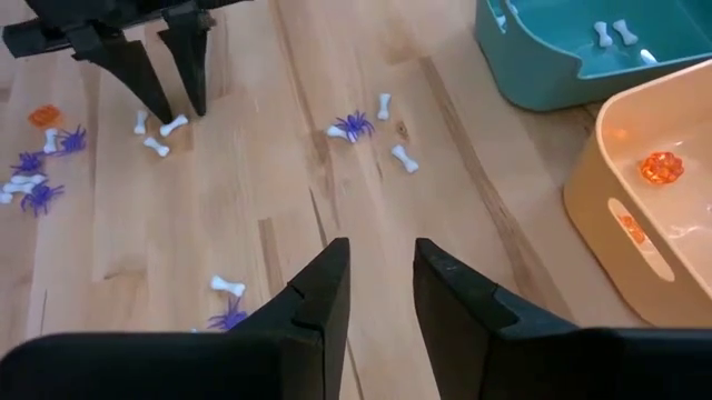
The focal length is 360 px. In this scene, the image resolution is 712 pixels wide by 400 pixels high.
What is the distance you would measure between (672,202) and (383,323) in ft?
0.702

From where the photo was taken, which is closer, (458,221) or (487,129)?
(458,221)

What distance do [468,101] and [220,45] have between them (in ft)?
0.793

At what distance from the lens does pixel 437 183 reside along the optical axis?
0.272 meters

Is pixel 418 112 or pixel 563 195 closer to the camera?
pixel 563 195

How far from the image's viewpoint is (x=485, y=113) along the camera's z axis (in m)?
0.292

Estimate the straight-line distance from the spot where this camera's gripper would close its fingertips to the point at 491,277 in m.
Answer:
0.159

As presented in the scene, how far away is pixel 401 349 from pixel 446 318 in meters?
0.167

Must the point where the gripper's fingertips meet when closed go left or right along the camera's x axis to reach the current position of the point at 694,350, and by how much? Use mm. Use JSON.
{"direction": "right", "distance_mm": 23}

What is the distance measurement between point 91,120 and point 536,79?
37.5 cm

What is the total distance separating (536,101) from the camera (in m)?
0.270

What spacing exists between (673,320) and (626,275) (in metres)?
0.029

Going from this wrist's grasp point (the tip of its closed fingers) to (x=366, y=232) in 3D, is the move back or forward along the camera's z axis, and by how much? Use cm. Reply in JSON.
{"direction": "forward", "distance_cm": 15.3}

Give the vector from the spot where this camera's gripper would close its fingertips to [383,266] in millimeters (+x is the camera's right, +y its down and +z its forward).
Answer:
(11, 29, 142)

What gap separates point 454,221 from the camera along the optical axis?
25.9 centimetres

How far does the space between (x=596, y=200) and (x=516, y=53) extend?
11.1 centimetres

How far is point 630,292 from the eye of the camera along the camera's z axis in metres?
0.212

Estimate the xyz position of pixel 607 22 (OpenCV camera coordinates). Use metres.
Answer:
(0.223, -0.152, 0.312)

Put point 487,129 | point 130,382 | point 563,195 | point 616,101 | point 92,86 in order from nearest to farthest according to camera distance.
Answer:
point 130,382 → point 616,101 → point 563,195 → point 487,129 → point 92,86

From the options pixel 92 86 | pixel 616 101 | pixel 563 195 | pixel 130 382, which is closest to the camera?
pixel 130 382

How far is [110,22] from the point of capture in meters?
0.265

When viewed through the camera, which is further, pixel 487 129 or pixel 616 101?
pixel 487 129

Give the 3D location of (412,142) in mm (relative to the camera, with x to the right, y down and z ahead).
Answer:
(47, -43, 288)

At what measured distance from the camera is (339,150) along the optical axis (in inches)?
11.48

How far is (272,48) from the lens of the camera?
344 millimetres

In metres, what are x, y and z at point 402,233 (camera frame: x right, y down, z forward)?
(0.035, 0.026, 0.259)

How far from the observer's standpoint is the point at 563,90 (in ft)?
0.816
